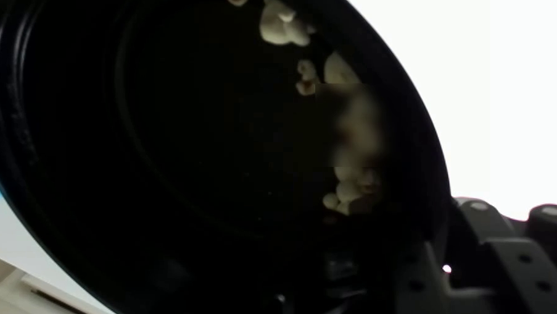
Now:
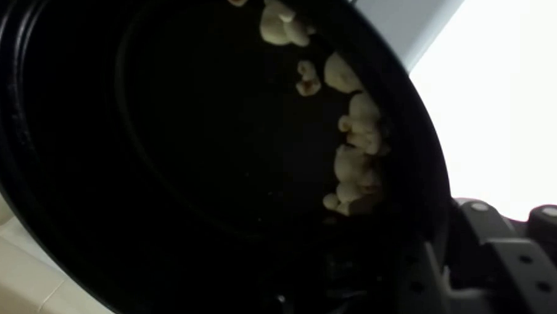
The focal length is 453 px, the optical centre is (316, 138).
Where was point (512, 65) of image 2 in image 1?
[438, 74]
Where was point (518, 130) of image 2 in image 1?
[459, 137]
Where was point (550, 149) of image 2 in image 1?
[494, 152]
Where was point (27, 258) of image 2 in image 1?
out of view
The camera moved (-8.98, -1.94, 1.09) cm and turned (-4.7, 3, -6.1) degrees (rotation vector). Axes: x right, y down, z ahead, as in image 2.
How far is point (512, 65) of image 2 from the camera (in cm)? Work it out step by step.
Match in image 1: (438, 74)
Lens distortion: small
Without the rotation = (438, 74) rotated by (4.7, -3, 6.1) degrees = (422, 49)
Parallax in x = 422 - 512 = -90 px
Pixels from centre = 422 - 316 = 106 px
Depth = (focal length * move right - pixels from centre * move ahead) / parallax = (453 * (-8.98) - 106 * 1.09) / (-90) = (-4067.94 - 115.54) / (-90) = -4183.48 / (-90) = 46.5 cm
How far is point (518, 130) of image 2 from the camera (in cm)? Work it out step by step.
Match in image 1: (459, 137)
Lens distortion: small
Without the rotation = (459, 137) rotated by (4.7, -3, 6.1) degrees = (435, 114)
Parallax in x = 435 - 518 = -83 px
Pixels from centre = 435 - 316 = 119 px
Depth = (focal length * move right - pixels from centre * move ahead) / parallax = (453 * (-8.98) - 119 * 1.09) / (-83) = (-4067.94 - 129.71) / (-83) = -4197.65 / (-83) = 50.6 cm
